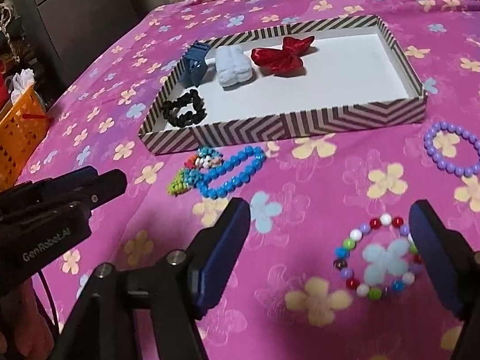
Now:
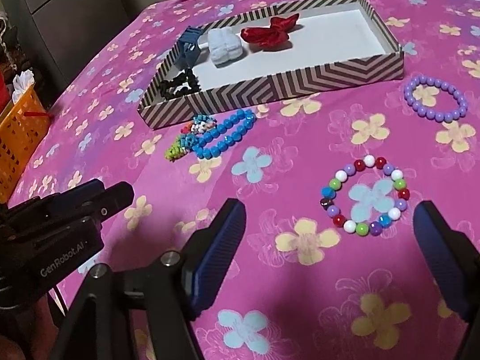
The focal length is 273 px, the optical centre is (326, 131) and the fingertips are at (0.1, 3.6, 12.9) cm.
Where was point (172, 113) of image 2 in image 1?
[175, 142]
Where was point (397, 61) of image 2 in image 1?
[420, 106]
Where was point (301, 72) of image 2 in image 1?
[317, 113]
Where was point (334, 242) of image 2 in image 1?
[345, 304]
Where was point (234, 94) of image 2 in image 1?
[242, 129]
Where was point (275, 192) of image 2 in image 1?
[285, 246]
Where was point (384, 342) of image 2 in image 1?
out of view
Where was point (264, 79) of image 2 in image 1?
[276, 117]
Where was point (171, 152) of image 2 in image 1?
[174, 187]
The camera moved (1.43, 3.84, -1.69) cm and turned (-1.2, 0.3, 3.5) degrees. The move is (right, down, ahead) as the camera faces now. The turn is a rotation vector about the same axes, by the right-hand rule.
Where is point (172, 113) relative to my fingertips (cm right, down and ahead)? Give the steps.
Same point in image 1: (175, 142)
Lens distortion: too large to triangulate
Depth by eye ≈ 29.1 cm
Right of the camera ≈ -18.6 cm
Down from the camera ≈ -2.1 cm
Offset = (right, down, depth) - fingertips = (-18.6, -2.1, 29.1) - (0.1, 3.6, 12.9) = (-18.7, -5.7, 16.2) cm
Is that point where the fingertips would close? no
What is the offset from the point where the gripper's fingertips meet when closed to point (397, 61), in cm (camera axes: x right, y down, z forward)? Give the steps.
Same point in image 1: (420, 106)
Lens distortion: small
With the camera's turn undone = (420, 106) rotated by (1.2, -0.3, -3.5) degrees = (417, 95)
Shift in y = 95 - 61 = 34 px
Pixels from centre = 95 - 131 = -36 px
Depth = (focal length · move down - pixels from centre · move ahead) / shift = (273 · 3.84 - (-36) · (-1.69)) / 34 = (1048.32 - 60.84) / 34 = 987.48 / 34 = 29.0 cm
Right of the camera ≈ 8.0 cm
Down from the camera ≈ -7.8 cm
Offset = (right, down, depth) - fingertips = (8.0, -7.8, 29.0) - (0.1, 3.6, 12.9) = (7.9, -11.4, 16.1) cm
Is that point where the fingertips would close? no
